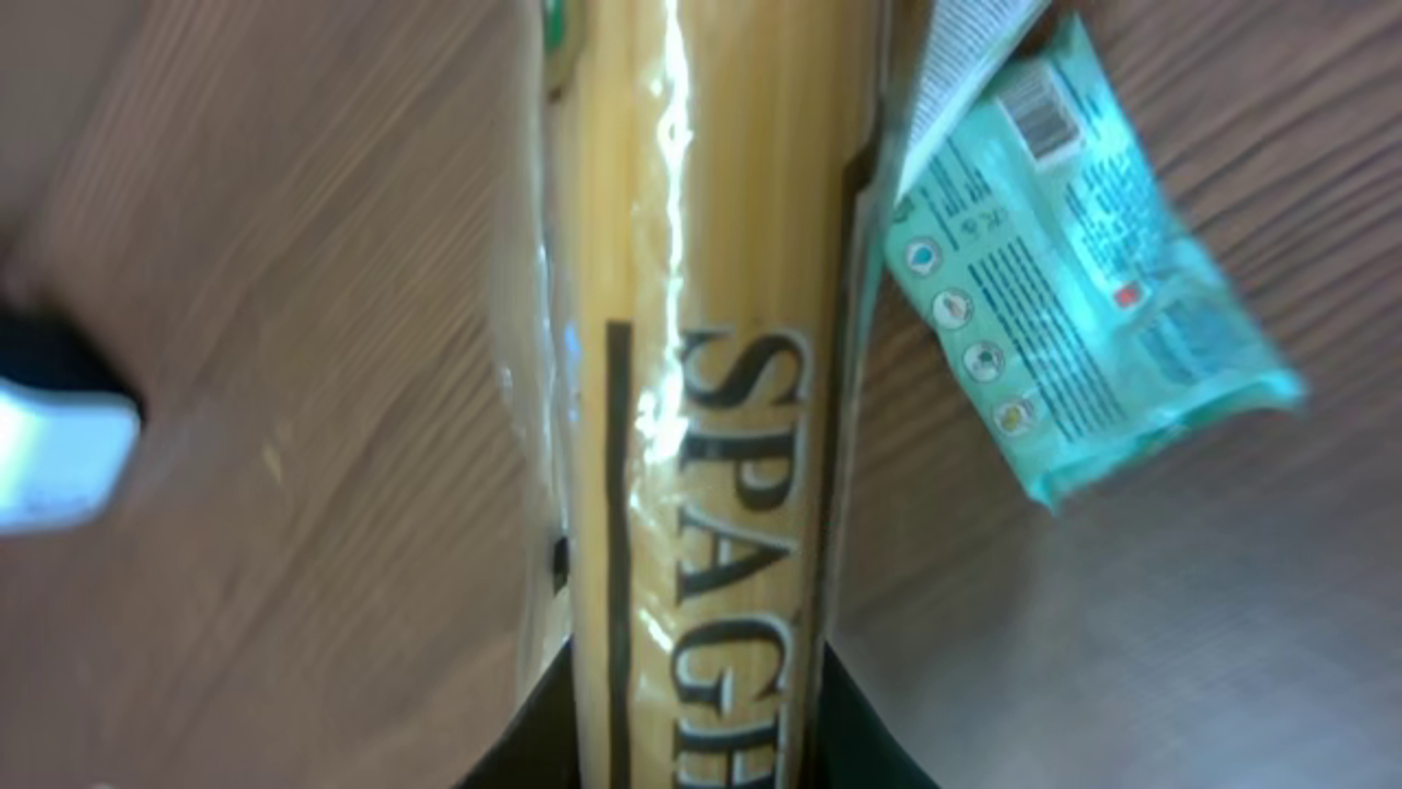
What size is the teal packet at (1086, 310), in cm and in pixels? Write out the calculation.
Actual size ≈ 11.3 cm
Edge pixels: (967, 116), (1168, 443)
Size in pixels = √((1168 − 967)² + (443 − 116)²) = 384 px
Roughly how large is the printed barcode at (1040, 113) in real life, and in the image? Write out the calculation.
Actual size ≈ 2.6 cm
Edge pixels: (1019, 78), (1063, 151)
Size in pixels = √((1063 − 1019)² + (151 − 78)²) = 85 px
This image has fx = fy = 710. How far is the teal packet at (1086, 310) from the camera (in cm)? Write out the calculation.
Depth = focal length × actual size ÷ size in pixels = 710 × 11.3 ÷ 384 = 20.9 cm
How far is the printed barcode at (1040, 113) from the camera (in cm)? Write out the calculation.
Depth = focal length × actual size ÷ size in pixels = 710 × 2.6 ÷ 85 = 21.7 cm
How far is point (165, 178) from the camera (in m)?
0.38
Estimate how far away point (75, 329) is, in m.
0.42
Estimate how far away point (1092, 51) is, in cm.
21.2
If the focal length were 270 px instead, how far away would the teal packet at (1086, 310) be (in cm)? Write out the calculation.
Depth = focal length × actual size ÷ size in pixels = 270 × 11.3 ÷ 384 = 7.9 cm
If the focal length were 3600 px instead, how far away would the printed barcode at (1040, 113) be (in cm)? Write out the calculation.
Depth = focal length × actual size ÷ size in pixels = 3600 × 2.6 ÷ 85 = 110.1 cm
